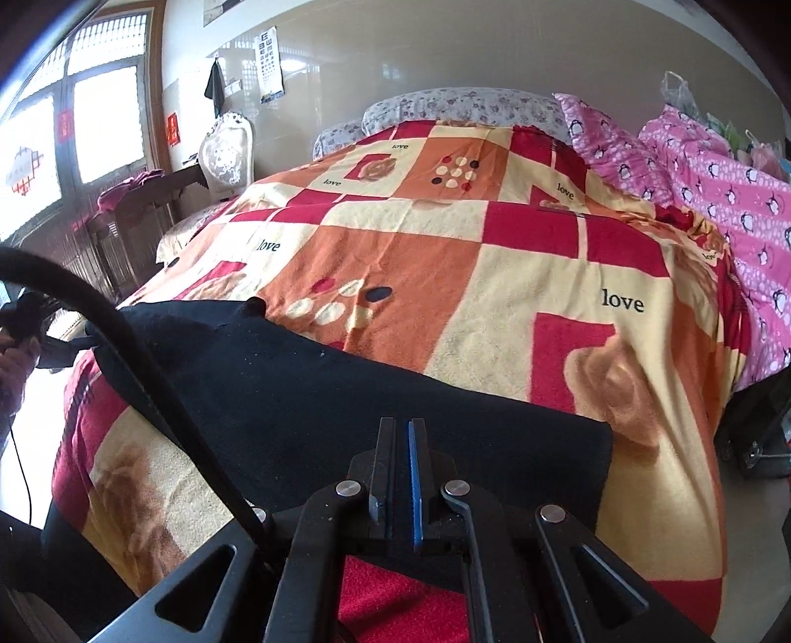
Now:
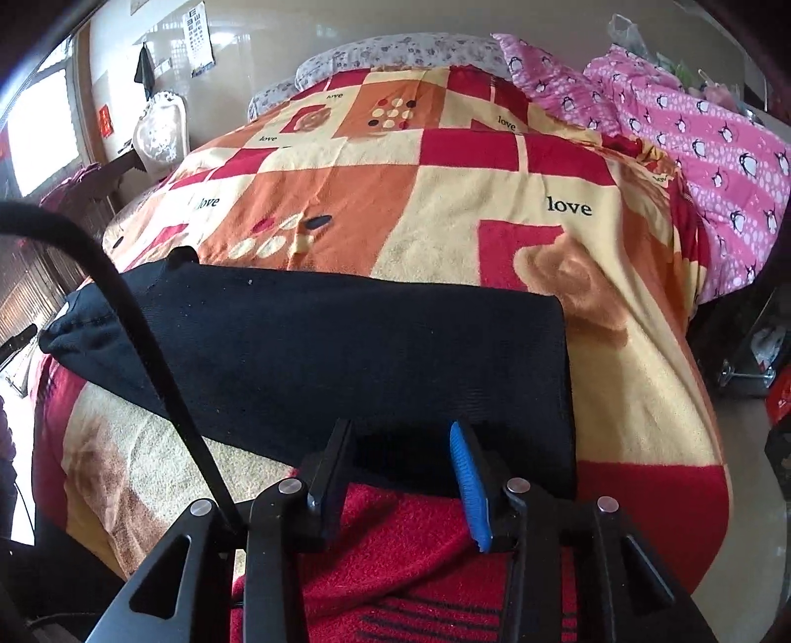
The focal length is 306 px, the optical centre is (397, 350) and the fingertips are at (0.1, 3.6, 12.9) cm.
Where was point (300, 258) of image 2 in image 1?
[358, 335]
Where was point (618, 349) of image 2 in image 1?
[647, 467]
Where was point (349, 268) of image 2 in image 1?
[406, 358]
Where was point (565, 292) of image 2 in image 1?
[609, 404]
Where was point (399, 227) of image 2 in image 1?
[458, 314]
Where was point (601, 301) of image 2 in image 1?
[640, 415]
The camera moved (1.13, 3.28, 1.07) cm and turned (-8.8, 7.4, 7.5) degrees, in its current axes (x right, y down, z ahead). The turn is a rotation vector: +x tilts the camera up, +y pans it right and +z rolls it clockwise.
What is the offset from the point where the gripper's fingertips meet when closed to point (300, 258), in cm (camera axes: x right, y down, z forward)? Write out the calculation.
Match in image 1: (358, 335)
Lens distortion: too large to triangulate
Estimated depth ≈ 25.0 cm
Right of the camera ≈ -8.5 cm
Down from the camera ≈ -8.0 cm
Offset = (right, down, depth) − fingertips = (-8.5, -8.0, 25.0) − (0.1, 3.6, 12.9) = (-8.6, -11.6, 12.1) cm
Between the fingers? no
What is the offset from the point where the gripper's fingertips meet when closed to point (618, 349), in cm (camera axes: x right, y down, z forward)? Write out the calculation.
Match in image 1: (647, 467)
Lens distortion: too large to triangulate
Estimated depth ≈ 15.7 cm
Right of the camera ≈ 14.0 cm
Down from the camera ≈ 0.0 cm
Offset = (right, down, depth) − fingertips = (14.0, 0.0, 15.7) − (0.1, 3.6, 12.9) = (13.9, -3.6, 2.8) cm
Between the fingers? no
